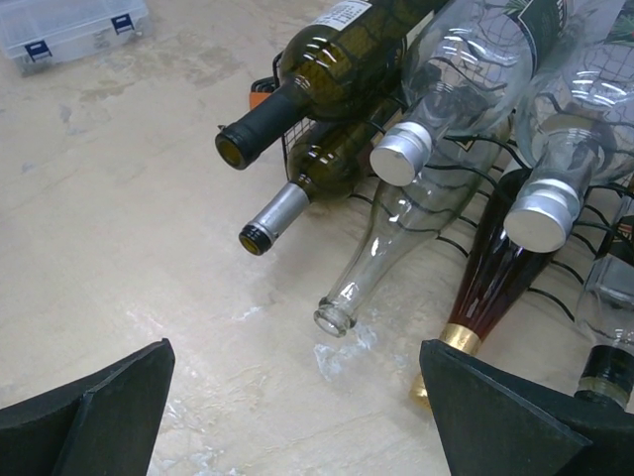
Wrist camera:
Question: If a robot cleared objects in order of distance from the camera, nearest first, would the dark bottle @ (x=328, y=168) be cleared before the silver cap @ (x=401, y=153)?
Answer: no

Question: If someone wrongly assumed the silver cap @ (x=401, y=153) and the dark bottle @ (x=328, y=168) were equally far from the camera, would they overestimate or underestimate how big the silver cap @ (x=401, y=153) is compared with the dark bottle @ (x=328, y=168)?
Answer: overestimate

